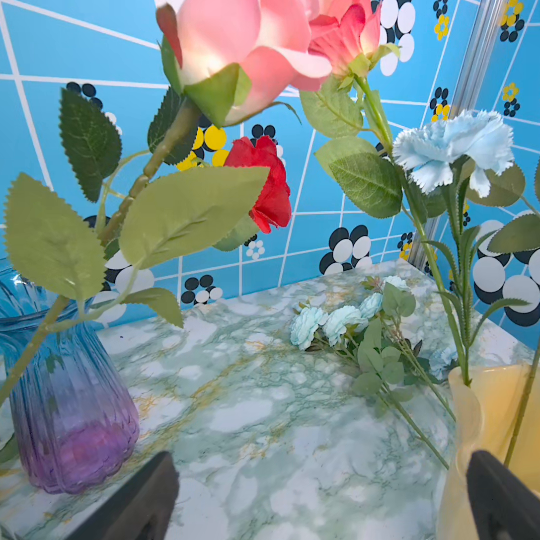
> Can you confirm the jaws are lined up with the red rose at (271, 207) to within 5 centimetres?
Yes.
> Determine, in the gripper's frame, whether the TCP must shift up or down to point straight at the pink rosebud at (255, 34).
Up.
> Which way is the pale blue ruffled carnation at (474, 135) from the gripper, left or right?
Right.
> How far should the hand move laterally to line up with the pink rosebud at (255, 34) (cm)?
Left: 2 centimetres.
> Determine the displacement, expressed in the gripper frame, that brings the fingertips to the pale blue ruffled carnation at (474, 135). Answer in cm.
Right: 9 centimetres, up: 7 centimetres, forward: 15 centimetres.
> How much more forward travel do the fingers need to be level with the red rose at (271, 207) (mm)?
Approximately 213 millimetres.
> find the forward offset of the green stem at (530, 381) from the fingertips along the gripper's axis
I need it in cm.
Approximately 14 centimetres.
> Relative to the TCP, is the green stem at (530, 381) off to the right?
Yes.
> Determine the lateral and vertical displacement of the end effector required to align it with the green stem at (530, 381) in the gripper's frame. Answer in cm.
Right: 17 centimetres, down: 10 centimetres.
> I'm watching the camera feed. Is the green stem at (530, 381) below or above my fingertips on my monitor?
Above.
